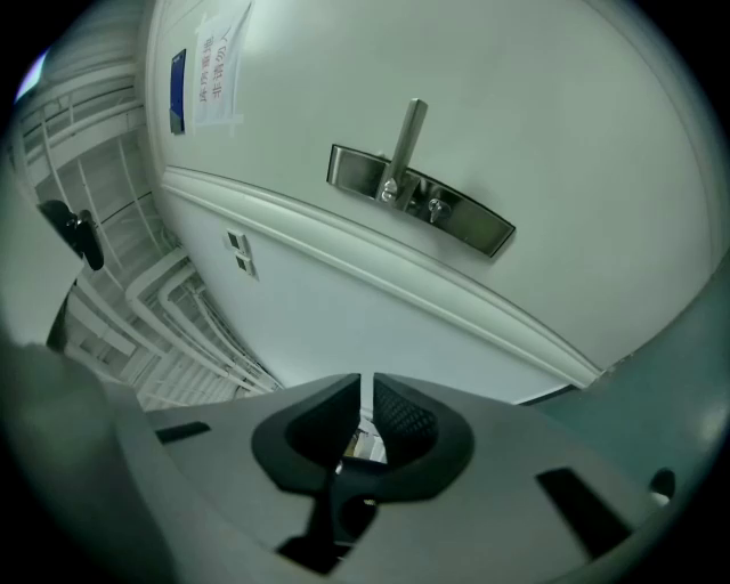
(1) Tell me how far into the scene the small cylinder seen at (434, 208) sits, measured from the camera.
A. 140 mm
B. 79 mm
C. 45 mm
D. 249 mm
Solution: D.
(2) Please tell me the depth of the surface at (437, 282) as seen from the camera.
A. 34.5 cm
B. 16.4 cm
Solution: A.
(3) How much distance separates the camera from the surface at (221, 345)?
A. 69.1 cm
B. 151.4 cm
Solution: B.
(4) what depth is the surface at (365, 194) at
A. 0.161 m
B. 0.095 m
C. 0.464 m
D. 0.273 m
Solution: D.
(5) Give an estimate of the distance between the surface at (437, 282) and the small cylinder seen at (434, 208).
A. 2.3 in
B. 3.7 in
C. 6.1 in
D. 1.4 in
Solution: C.
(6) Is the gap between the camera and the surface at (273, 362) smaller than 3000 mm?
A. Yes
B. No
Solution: A.
